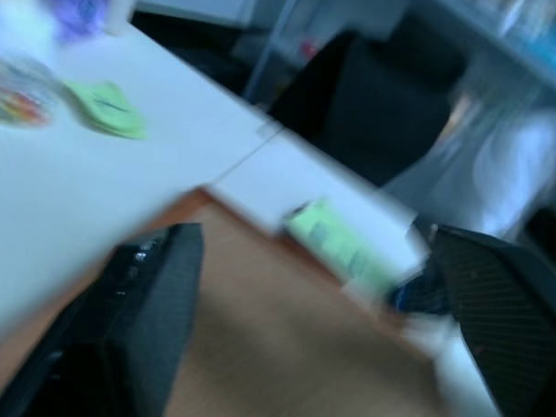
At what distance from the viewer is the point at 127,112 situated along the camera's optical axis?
1.290 feet

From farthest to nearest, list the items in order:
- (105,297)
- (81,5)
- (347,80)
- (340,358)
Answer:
(347,80) > (81,5) > (340,358) > (105,297)

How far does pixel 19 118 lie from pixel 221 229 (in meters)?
0.20

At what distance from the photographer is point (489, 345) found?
0.07 meters

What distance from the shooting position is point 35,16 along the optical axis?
0.34 metres

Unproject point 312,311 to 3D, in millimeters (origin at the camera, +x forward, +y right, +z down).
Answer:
(310, 30, 89)

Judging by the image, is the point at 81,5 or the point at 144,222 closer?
the point at 144,222

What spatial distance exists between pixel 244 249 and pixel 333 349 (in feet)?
0.38

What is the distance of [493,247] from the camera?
7.6 cm

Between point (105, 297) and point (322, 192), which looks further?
point (322, 192)

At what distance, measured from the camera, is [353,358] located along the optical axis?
29.2cm

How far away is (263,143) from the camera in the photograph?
21.14 inches

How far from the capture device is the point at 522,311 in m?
0.07

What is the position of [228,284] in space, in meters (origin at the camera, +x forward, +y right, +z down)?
(0.285, -0.039, 0.061)

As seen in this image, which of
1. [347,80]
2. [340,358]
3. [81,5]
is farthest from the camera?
[347,80]

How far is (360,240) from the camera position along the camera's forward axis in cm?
45.0

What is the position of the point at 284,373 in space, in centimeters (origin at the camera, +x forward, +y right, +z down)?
(24.8, 0.5, 11.5)

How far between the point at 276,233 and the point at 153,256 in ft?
1.00

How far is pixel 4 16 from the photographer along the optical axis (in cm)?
31.2

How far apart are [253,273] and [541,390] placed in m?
0.26

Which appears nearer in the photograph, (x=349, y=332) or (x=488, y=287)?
(x=488, y=287)

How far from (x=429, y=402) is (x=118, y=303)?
1.042 feet

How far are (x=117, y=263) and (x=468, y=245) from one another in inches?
3.05
